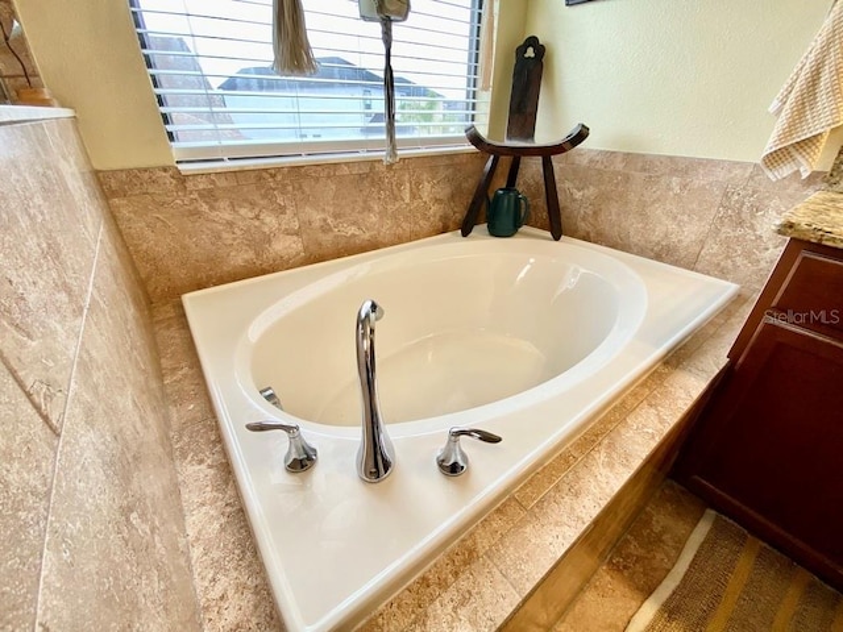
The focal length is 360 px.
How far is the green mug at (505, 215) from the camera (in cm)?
150.4
